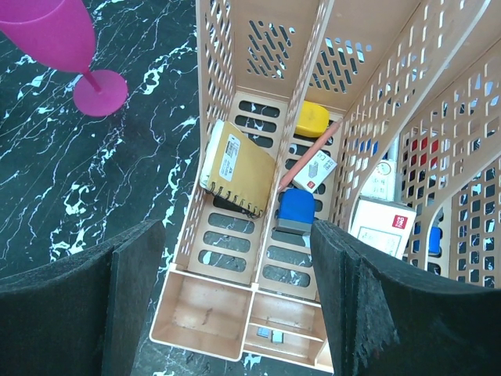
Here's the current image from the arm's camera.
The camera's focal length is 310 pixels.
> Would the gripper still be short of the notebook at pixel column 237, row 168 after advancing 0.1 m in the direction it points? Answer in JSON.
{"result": true}
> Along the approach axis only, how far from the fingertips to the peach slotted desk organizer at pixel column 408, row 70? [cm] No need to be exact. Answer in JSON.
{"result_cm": 15}
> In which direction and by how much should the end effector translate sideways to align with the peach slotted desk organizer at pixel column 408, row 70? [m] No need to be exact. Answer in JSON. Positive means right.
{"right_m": 0.14}
